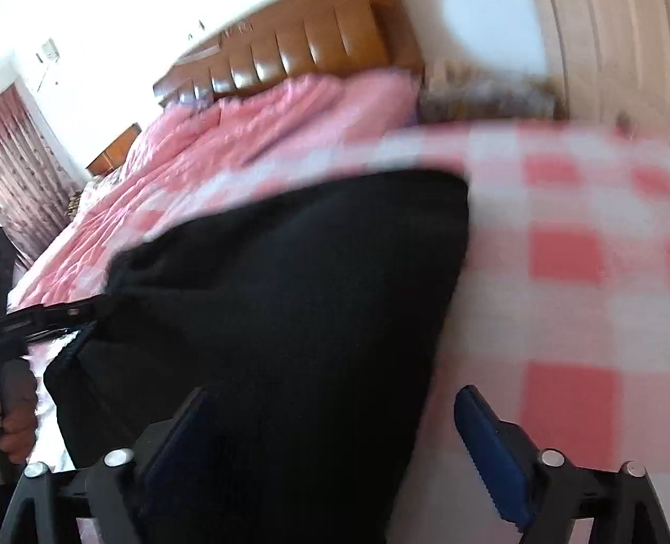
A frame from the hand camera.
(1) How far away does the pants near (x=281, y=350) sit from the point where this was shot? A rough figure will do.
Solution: 5 in
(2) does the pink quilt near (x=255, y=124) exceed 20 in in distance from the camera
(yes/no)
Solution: yes
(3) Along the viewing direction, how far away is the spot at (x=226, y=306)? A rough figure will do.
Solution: 7 in
